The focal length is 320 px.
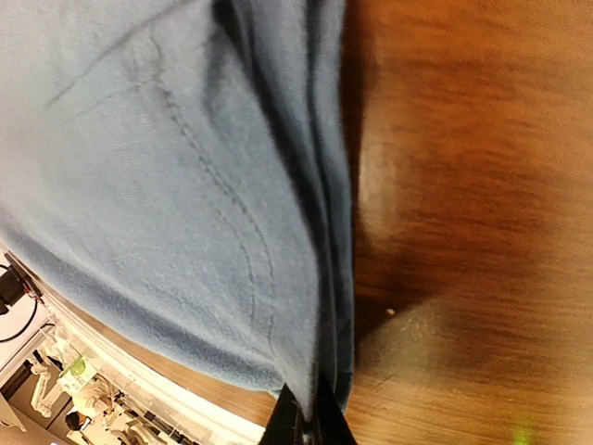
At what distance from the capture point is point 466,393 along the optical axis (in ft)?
0.251

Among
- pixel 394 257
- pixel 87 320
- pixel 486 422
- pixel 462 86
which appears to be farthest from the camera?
pixel 87 320

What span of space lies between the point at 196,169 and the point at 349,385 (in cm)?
7.4

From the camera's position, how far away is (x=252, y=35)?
0.142ft

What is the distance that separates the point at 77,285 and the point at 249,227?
0.548 ft

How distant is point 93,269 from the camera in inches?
5.36

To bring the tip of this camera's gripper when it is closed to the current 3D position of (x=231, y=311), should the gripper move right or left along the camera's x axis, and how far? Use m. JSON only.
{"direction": "left", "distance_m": 0.022}

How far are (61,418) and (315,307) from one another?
13.023 ft

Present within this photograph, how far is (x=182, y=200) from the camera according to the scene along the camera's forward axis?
0.234ft

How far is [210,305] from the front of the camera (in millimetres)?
92

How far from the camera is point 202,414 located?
0.861ft

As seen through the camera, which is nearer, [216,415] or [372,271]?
[372,271]

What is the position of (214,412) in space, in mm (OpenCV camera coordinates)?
(-74, 163, 226)

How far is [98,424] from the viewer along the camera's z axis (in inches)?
93.73

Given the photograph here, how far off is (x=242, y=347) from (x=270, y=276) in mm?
42

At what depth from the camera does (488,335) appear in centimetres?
6.1

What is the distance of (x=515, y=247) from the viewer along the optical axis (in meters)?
0.047

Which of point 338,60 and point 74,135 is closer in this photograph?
point 338,60

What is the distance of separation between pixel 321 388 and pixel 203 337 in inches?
2.23

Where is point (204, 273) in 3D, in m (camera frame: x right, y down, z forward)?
(-0.027, 0.015, 0.084)

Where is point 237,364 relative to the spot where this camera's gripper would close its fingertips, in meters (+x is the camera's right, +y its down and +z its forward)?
(-0.026, 0.000, 0.016)

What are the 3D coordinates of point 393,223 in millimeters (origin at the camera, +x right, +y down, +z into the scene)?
(17, 1, 56)

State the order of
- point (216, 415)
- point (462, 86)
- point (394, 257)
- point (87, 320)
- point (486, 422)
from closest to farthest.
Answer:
point (462, 86) < point (394, 257) < point (486, 422) < point (216, 415) < point (87, 320)

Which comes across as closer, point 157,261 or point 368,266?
point 368,266

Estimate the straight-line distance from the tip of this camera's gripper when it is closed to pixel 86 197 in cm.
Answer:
10.2

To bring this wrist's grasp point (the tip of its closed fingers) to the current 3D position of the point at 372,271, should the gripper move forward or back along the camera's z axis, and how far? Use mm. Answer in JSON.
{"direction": "back", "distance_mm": 28}

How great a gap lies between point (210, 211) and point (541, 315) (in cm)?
7.7
